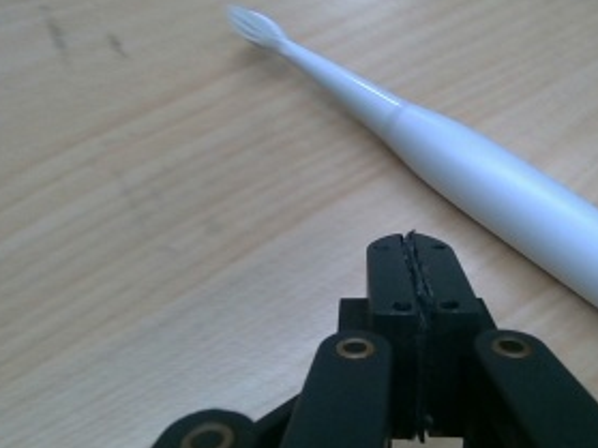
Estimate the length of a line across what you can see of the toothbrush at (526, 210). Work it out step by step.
Actual span ≈ 2.5 cm
Opposite edges: (506, 242), (549, 176)
Span in the image = sqrt((549 - 506)^2 + (242 - 176)^2) = 79 px
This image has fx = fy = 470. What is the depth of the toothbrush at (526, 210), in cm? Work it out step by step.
Distance = focal length * actual span / span in the image = 470 * 2.5 / 79 = 14.9 cm
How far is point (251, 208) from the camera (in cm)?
16.2
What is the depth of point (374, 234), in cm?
15.9
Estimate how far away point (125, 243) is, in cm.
15.6
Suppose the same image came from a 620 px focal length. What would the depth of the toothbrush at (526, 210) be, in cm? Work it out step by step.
Distance = focal length * actual span / span in the image = 620 * 2.5 / 79 = 19.6 cm
